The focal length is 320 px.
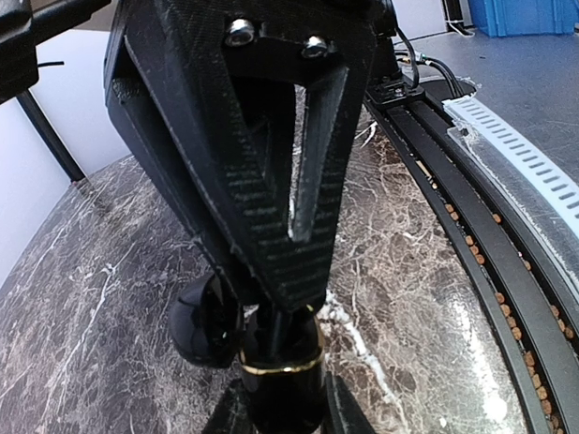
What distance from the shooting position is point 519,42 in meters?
0.424

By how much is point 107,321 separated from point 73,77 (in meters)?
0.646

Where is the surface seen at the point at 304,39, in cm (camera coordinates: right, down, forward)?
(0.4, -4.4, 7.1)

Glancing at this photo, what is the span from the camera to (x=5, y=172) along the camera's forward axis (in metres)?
0.523

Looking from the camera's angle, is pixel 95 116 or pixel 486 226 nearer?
pixel 486 226

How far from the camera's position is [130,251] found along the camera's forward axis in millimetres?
341

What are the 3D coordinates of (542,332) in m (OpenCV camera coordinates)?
(0.143, 0.064, 0.134)

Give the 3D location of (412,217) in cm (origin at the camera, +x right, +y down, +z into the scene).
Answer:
(9.5, 0.1, 23.5)

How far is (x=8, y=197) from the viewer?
0.525 meters

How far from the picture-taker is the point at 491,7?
43.5cm

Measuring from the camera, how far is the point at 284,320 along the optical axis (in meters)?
0.076

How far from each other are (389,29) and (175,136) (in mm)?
403

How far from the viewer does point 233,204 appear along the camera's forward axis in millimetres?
67

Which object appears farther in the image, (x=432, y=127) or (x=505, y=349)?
(x=432, y=127)

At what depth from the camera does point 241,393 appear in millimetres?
81

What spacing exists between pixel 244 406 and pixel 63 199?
0.777 m

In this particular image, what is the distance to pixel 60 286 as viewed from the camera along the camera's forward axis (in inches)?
13.66

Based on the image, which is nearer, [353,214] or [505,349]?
[505,349]

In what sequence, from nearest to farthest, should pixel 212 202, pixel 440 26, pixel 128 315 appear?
pixel 212 202, pixel 128 315, pixel 440 26

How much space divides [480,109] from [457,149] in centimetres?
8.7

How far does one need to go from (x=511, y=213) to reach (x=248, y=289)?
0.697 feet

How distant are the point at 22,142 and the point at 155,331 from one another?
707mm

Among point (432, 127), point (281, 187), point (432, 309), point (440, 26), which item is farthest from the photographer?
point (440, 26)
